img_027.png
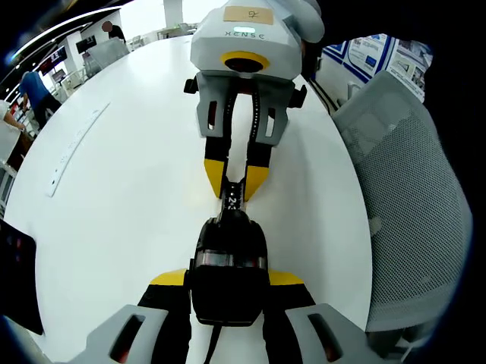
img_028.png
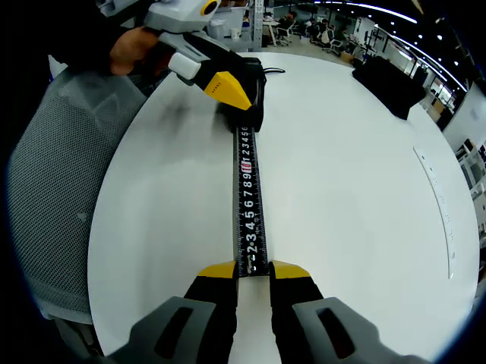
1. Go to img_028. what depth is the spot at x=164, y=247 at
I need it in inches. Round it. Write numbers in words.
five inches
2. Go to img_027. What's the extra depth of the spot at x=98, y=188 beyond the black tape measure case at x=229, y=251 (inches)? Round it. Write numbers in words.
four inches
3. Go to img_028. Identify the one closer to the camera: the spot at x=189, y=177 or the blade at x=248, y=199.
the blade at x=248, y=199
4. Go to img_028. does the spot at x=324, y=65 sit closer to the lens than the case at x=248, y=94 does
no
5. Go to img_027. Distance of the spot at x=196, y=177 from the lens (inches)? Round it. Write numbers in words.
eight inches
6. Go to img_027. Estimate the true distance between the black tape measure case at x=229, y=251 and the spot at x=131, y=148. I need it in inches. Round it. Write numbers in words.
ten inches
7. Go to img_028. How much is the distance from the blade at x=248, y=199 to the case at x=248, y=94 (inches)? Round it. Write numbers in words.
four inches
